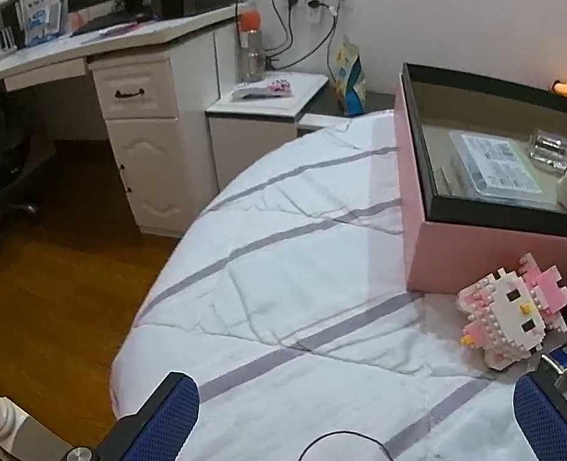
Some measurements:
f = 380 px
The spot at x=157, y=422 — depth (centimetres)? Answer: 8.4 centimeters.
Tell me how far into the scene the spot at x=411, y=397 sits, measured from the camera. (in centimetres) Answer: 14.0 centimeters.
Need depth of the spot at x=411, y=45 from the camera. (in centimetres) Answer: 114.7 centimeters.
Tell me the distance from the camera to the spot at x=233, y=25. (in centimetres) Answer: 115.8 centimeters.
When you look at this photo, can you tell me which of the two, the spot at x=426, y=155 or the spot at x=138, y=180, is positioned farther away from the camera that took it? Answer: The spot at x=138, y=180.
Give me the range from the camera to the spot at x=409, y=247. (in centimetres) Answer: 19.1 centimeters.
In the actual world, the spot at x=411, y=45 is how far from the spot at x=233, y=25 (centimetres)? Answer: 60.7 centimeters.
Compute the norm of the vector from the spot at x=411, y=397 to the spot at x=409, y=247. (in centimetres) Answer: 8.1 centimeters.
